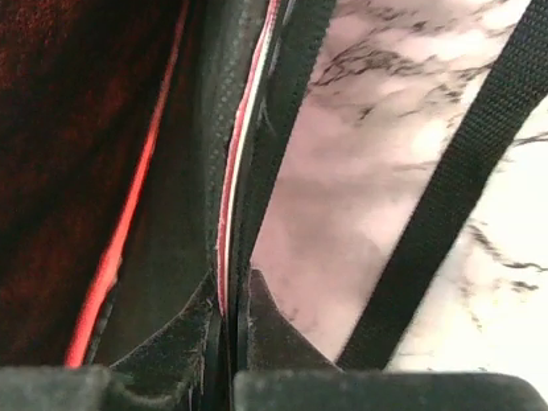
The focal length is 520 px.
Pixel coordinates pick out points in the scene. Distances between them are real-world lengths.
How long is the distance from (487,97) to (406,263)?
0.218 ft

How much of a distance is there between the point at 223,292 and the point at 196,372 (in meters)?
0.035

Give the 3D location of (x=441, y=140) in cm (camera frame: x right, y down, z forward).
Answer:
(5.9, -2.3, 18.6)

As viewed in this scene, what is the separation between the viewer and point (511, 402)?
3.3 cm

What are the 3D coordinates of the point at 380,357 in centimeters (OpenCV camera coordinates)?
(4.3, 6.1, 20.9)

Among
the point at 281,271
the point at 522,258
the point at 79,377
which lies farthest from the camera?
the point at 281,271

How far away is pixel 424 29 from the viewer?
18.7 cm

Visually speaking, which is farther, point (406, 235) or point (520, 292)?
point (406, 235)

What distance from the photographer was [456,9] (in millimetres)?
179

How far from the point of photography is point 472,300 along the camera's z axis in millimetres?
183

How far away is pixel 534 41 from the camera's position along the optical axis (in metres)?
0.165

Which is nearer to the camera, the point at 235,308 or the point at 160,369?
the point at 160,369

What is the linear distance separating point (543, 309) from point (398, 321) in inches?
2.09

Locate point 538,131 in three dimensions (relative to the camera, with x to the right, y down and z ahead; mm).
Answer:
(83, -23, 165)

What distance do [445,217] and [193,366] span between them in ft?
0.431

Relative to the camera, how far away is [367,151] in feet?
0.674

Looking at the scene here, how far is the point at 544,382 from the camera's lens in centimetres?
17.0

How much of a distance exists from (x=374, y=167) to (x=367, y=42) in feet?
0.157

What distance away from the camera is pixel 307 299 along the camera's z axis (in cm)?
23.1

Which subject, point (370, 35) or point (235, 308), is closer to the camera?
point (235, 308)

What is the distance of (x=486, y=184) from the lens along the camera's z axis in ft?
0.581

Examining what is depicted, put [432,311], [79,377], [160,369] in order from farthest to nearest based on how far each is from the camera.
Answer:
[432,311], [160,369], [79,377]

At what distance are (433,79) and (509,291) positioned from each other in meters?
0.077
